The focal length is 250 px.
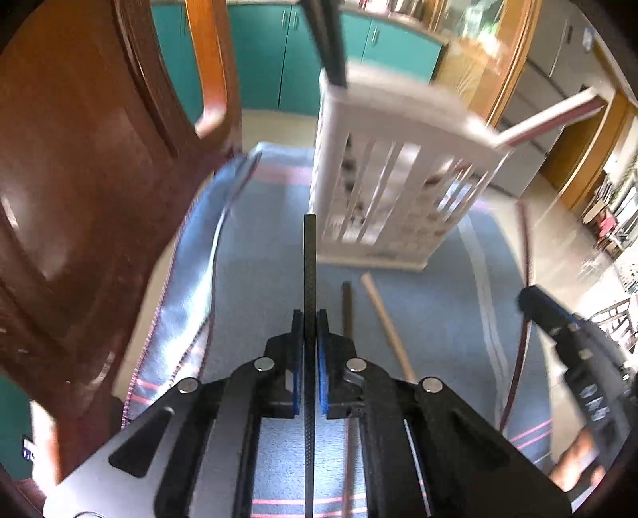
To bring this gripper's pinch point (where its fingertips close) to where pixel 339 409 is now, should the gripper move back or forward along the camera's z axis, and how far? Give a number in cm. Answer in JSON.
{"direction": "back", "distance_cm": 6.6}

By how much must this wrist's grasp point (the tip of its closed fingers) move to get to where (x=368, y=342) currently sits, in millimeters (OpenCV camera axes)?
(50, 35, 58)

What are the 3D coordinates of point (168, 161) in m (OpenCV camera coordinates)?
(-0.090, -0.062, 0.131)

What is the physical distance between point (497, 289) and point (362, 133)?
0.25 m

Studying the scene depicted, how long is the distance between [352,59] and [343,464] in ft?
4.90

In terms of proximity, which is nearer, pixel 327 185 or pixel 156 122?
pixel 156 122

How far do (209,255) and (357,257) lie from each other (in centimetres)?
13.8

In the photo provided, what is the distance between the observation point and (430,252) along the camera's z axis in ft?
0.74

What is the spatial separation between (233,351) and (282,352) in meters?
0.10

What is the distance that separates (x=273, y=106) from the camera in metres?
1.25

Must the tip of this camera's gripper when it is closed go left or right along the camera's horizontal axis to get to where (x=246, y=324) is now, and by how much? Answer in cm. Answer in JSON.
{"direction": "left", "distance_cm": 4.7}

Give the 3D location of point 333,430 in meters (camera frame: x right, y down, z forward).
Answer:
(0.018, 0.125, 0.144)

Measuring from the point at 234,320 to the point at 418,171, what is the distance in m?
0.17

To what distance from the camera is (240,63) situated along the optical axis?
100.9 centimetres

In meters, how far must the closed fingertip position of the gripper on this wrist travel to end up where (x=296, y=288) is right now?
0.08

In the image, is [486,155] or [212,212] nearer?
[486,155]

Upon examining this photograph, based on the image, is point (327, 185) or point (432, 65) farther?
point (432, 65)

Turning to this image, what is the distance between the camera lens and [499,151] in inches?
4.82

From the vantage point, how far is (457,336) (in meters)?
0.20

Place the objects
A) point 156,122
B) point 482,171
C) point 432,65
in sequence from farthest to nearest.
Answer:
1. point 432,65
2. point 482,171
3. point 156,122

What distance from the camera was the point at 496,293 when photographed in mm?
228

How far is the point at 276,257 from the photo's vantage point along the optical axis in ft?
0.73

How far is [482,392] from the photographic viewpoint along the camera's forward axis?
0.16 metres

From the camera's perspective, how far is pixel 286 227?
0.24 m

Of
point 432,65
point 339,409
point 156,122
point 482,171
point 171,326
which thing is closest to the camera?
point 339,409

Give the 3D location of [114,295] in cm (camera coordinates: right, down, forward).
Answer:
(-9.8, 1.9, 9.5)

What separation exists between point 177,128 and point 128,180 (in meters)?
0.05
